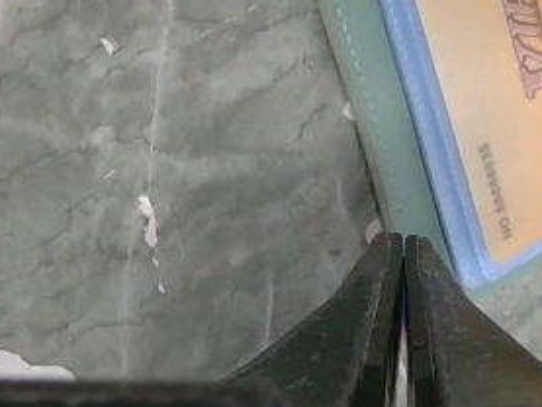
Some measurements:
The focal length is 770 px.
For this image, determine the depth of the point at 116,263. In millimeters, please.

160 mm.

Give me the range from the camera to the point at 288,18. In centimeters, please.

16.2 cm.

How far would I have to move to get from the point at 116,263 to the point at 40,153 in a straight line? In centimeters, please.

2.6 cm.

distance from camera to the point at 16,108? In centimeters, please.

14.9 cm.

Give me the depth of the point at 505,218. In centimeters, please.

17.8 cm.

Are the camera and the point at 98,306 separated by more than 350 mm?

No.

